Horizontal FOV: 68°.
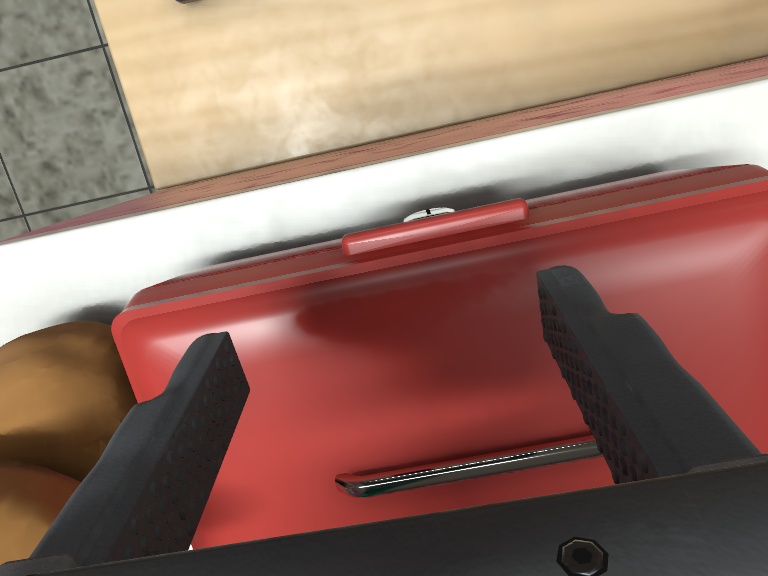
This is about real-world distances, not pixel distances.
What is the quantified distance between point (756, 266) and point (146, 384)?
218mm

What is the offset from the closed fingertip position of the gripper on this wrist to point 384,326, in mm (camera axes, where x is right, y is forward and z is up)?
(0, 46, -1)

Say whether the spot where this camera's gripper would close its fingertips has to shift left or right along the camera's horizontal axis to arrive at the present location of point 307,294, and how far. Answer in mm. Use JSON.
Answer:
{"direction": "left", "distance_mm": 27}

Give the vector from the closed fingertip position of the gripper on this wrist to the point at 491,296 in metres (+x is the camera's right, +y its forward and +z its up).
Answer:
(0.037, 0.043, 0.009)

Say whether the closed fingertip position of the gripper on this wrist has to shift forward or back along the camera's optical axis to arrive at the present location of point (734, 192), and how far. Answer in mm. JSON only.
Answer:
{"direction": "forward", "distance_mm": 37}

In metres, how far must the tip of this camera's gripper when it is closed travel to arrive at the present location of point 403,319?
0.046

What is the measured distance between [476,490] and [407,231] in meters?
0.103

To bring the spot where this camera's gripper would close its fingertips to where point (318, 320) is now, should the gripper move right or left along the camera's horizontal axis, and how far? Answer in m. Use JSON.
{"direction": "left", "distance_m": 0.023}

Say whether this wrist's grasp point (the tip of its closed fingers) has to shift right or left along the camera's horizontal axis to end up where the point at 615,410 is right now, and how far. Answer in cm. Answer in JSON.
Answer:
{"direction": "right", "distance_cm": 3.8}

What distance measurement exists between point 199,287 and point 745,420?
0.208m

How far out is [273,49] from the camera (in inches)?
18.79

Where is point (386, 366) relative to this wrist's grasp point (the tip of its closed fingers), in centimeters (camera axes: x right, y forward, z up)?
(0.0, 5.1, -1.6)

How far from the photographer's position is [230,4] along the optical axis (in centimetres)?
46.8

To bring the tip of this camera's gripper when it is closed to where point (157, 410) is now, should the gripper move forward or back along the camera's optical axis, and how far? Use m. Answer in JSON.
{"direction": "back", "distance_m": 0.032}

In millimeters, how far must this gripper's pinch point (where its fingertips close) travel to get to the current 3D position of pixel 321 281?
53

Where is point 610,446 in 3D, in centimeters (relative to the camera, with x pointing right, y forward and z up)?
(4.1, 10.2, -2.9)

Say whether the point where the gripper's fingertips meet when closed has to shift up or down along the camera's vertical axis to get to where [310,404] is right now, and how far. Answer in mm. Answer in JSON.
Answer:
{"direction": "down", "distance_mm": 31}

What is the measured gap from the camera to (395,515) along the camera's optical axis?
0.726 ft

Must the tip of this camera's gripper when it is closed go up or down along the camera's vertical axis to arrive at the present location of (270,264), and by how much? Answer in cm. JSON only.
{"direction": "up", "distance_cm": 2.1}

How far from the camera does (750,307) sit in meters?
0.195
